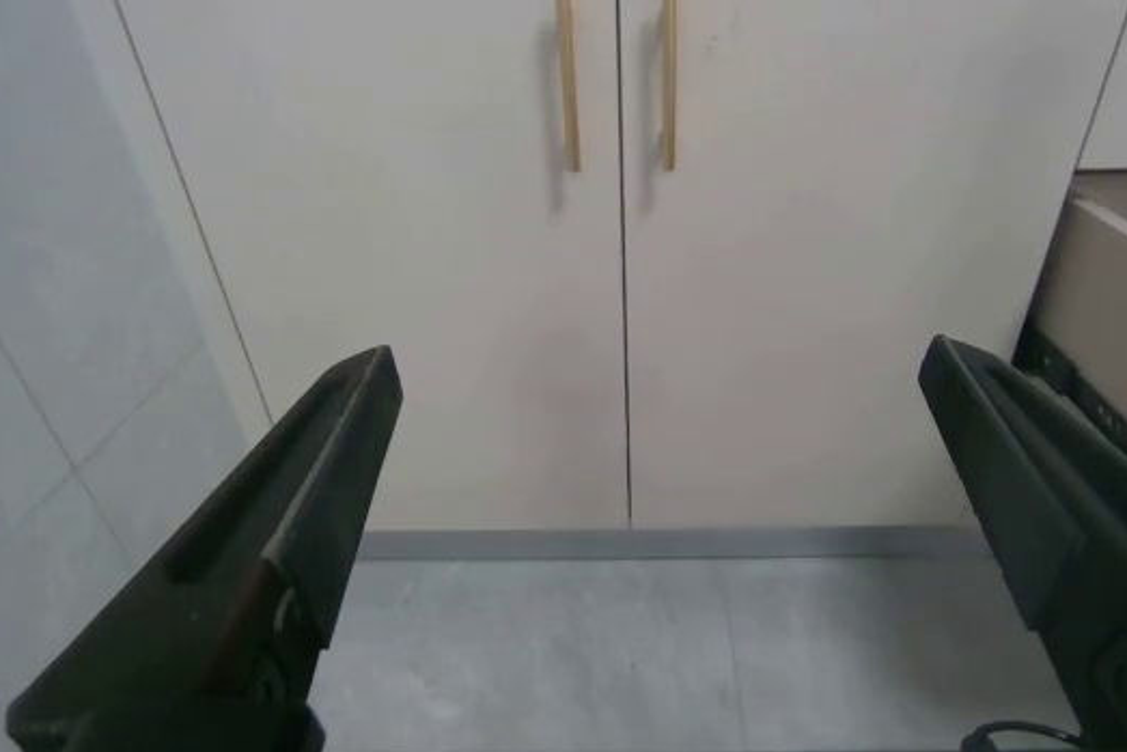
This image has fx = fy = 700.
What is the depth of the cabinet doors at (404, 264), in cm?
67.8
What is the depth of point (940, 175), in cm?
63.3
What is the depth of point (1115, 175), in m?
0.64
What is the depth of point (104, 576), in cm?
56.8
